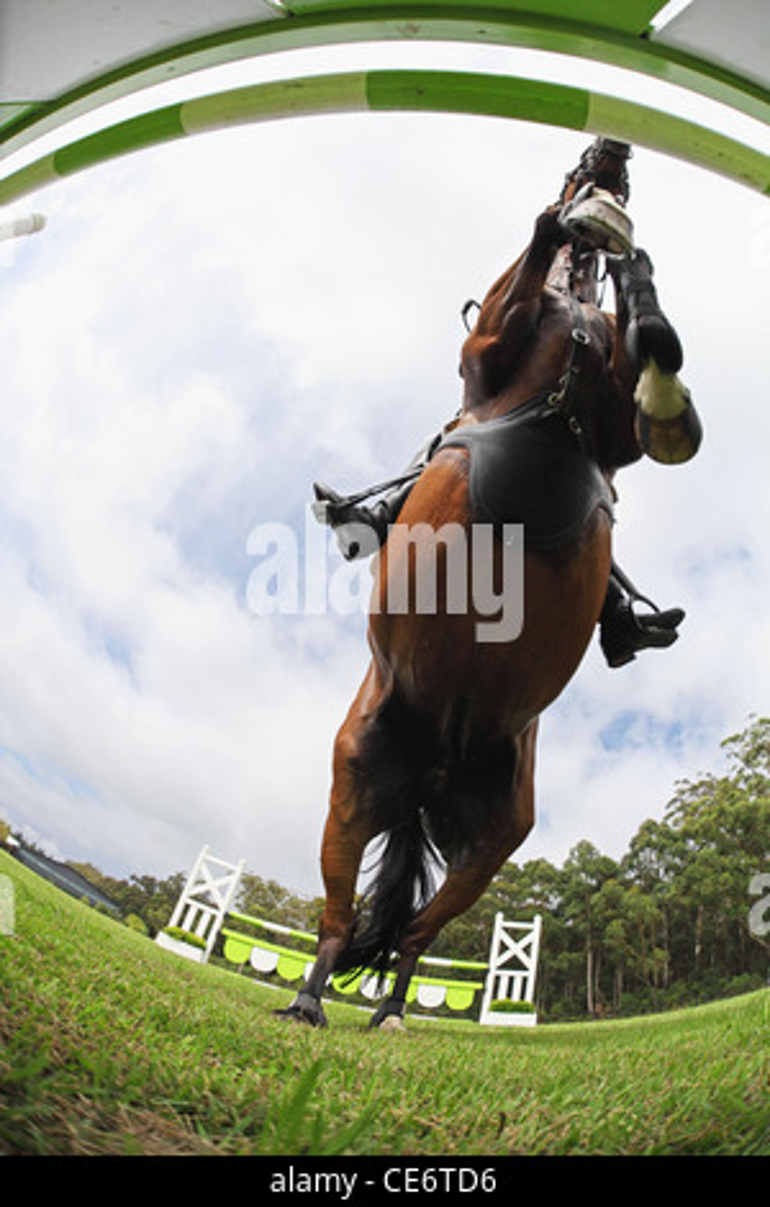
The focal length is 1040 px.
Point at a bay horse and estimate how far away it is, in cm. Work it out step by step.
Location: (432, 663)
Edge pixels: (316, 1025), (624, 147)
Apparent span = √((624 - 316)² + (1025 - 147)²) = 930 px
True span ≈ 220.0 cm
Depth = focal length · true span / apparent span = 1040 · 220.0 / 930 = 246.0 cm
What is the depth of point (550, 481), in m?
2.280
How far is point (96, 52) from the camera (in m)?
2.032
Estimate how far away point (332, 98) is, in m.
2.258
